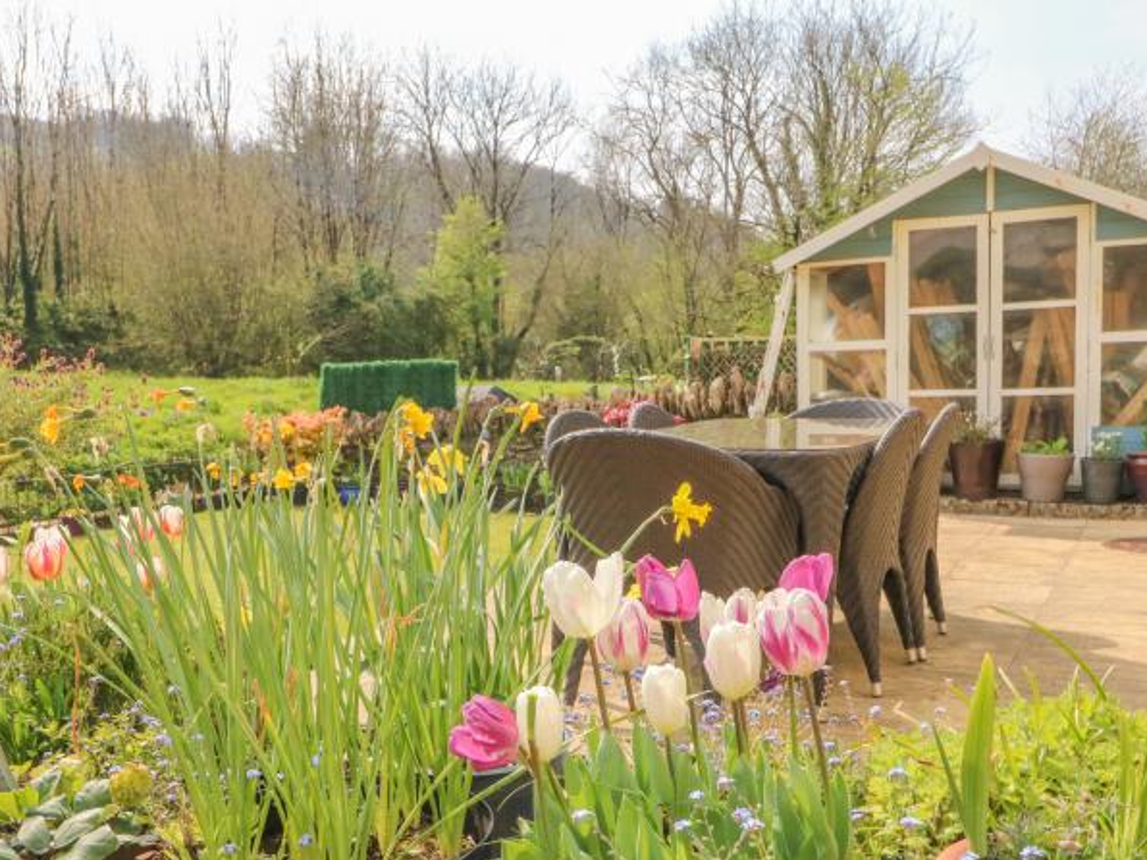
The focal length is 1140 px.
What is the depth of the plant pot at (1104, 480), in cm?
803.9
